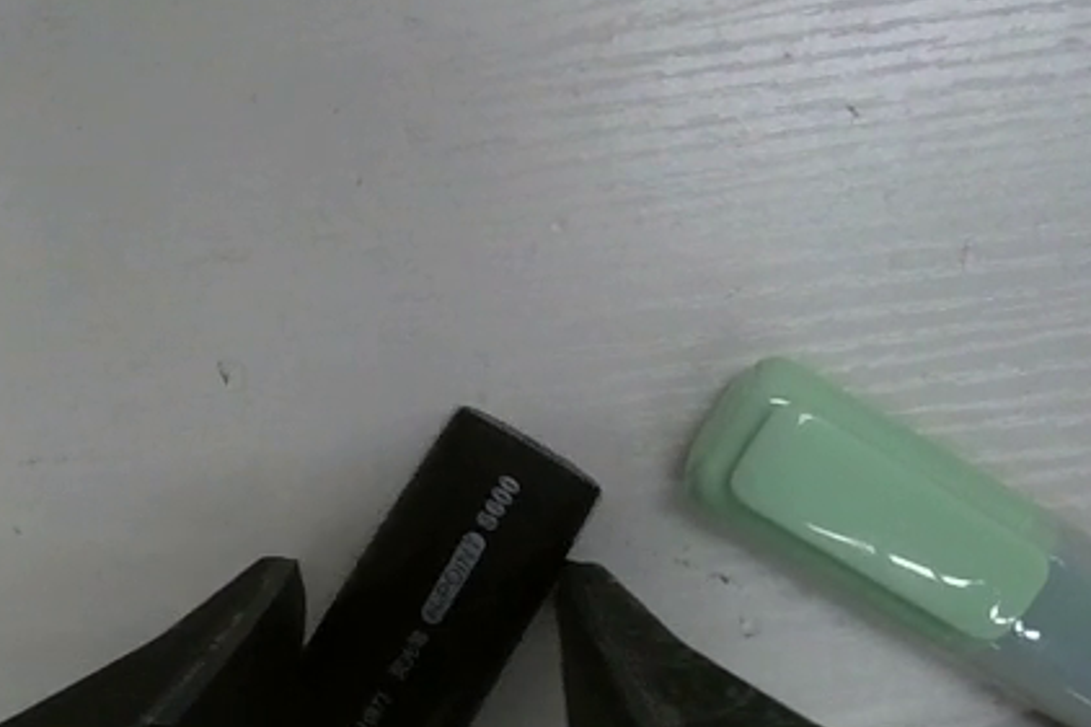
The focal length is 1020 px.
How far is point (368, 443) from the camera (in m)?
0.152
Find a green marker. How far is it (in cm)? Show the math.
Location: (900, 547)
Endpoints: (951, 653), (1037, 508)
Size in pixels = sqrt((1037 - 951)**2 + (653 - 508)**2) = 169 px
Real size ~ 2.2 cm
Distance from the camera = focal length * real size / size in pixels = 1020 * 2.2 / 169 = 13.3 cm
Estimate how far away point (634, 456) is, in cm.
14.7
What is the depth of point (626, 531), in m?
0.149
